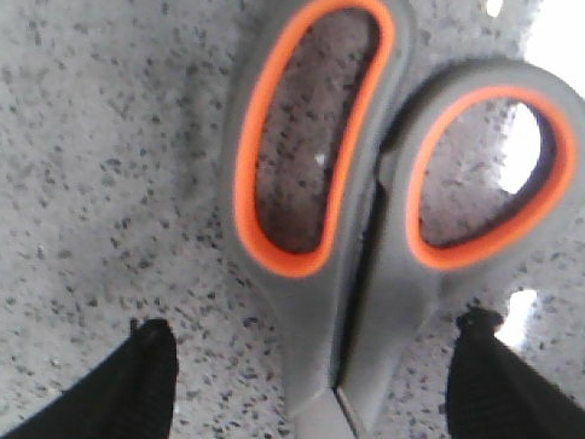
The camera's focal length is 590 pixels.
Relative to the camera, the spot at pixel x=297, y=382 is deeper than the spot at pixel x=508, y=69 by 2.7 cm.
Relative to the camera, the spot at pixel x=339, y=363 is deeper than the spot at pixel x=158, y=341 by 4.5 cm.
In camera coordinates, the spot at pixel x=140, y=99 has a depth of 14.6 cm.
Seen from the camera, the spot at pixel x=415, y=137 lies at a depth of 13.1 cm.
